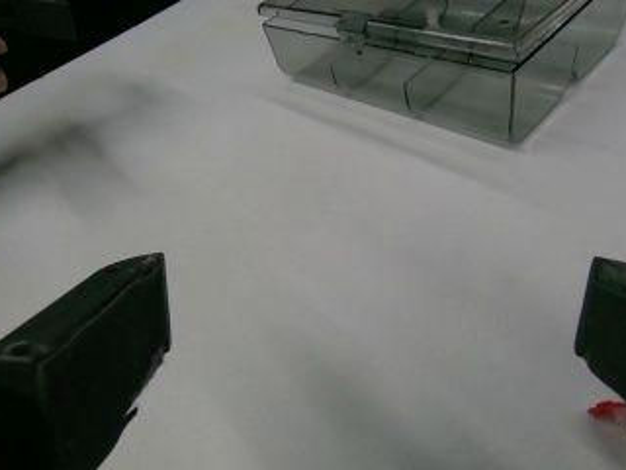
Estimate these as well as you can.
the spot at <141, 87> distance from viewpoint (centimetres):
39.8
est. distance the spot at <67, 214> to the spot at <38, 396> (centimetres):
26.9
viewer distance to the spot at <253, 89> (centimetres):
32.7
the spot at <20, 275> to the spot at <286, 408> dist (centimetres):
20.0
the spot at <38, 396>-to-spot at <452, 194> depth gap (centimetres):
14.1
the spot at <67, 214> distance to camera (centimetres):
28.9
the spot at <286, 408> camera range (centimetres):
15.4
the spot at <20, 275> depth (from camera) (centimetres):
26.0
